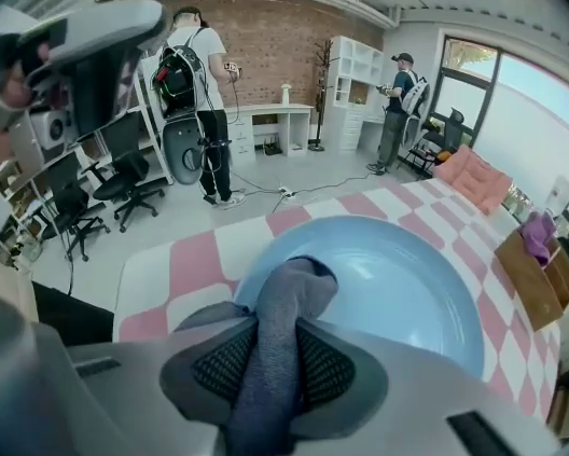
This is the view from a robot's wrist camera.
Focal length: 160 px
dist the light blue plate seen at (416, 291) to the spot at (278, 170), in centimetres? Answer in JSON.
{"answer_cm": 215.1}

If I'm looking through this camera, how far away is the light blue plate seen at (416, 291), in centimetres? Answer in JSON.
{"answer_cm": 15.3}

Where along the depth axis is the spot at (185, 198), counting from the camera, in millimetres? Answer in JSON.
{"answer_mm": 1653}

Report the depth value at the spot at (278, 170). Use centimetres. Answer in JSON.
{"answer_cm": 212.0}

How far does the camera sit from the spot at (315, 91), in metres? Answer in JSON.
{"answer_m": 2.356}

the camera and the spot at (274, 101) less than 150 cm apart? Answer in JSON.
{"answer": false}

